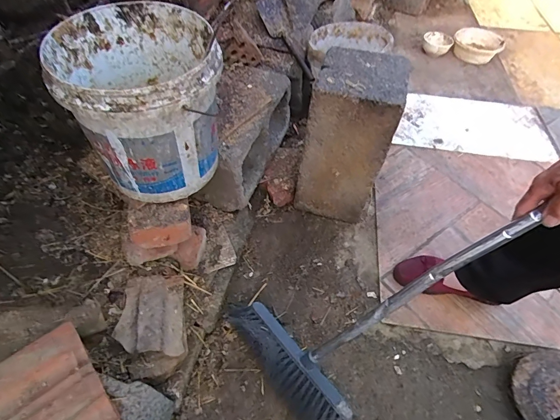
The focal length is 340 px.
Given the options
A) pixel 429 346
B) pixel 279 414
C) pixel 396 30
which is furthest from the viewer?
pixel 396 30

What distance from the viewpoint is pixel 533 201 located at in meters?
0.440

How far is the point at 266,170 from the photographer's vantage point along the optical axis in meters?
0.977

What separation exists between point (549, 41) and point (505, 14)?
24.1 cm

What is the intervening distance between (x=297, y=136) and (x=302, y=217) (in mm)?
324

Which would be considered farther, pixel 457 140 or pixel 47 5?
pixel 457 140

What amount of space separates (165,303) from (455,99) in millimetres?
1203

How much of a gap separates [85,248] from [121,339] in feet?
0.745

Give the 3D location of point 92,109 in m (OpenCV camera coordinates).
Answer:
(-0.253, -0.135, 0.455)

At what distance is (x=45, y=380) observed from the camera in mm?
466

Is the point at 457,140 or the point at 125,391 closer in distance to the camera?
the point at 125,391

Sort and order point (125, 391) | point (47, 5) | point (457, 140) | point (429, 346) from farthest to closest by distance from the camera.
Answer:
point (457, 140) > point (429, 346) > point (47, 5) > point (125, 391)

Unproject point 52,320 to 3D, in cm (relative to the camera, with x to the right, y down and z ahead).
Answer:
(-37.8, 18.3, 55.2)

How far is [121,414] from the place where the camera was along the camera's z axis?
459 millimetres

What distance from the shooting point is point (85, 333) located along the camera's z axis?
22.57 inches

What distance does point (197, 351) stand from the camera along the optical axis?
70.0 cm

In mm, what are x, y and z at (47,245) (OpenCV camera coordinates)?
(-491, 74, 702)

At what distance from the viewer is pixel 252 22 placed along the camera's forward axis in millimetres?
1084

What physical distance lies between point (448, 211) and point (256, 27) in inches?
31.13

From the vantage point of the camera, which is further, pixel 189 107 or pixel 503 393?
pixel 503 393

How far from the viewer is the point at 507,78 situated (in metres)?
1.359

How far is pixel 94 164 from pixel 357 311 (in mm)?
663

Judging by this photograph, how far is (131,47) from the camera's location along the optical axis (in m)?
0.630
